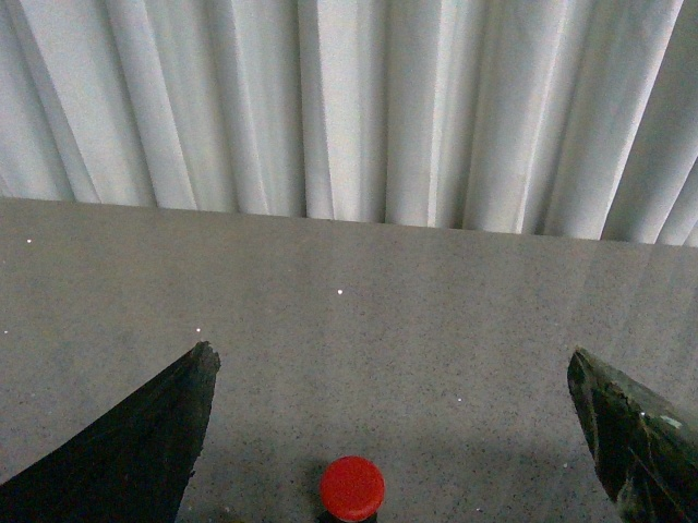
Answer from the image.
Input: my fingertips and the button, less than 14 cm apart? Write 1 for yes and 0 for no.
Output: 0
